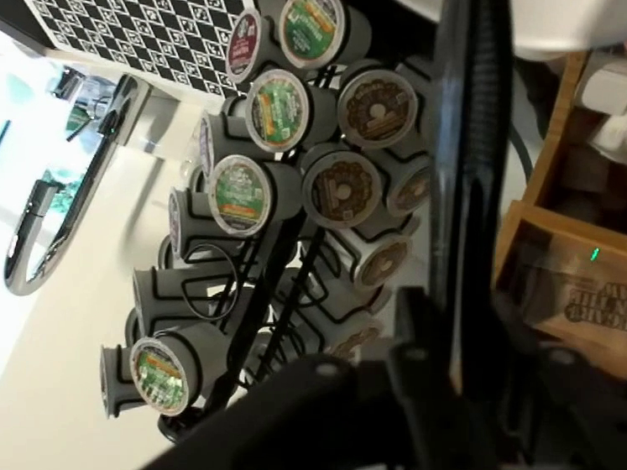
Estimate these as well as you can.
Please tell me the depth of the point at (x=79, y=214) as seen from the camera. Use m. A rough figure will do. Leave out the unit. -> 1.02
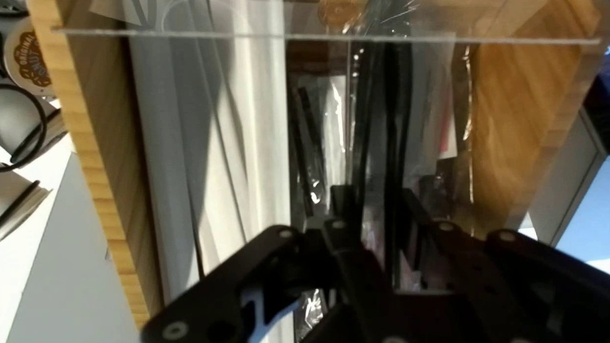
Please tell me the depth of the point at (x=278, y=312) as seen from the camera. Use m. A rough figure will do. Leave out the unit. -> 0.12
